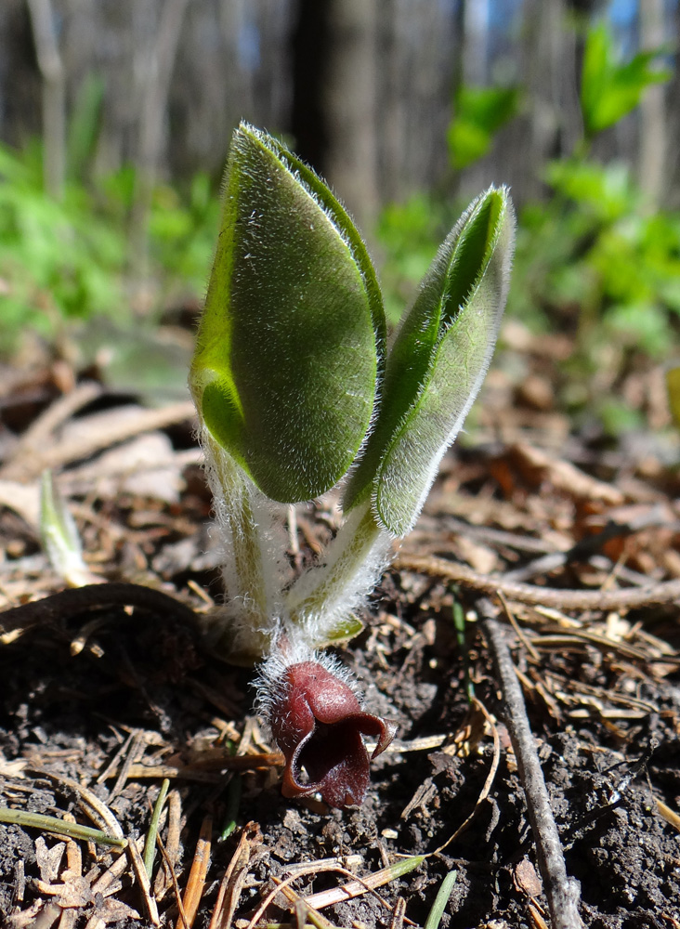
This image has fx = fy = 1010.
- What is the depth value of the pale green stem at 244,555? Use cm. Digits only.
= 13.4
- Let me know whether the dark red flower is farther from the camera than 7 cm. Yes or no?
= yes
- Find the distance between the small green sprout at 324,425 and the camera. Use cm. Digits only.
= 12.1
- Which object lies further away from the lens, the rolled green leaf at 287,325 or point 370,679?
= point 370,679
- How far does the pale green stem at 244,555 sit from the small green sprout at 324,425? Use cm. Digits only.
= 2.4
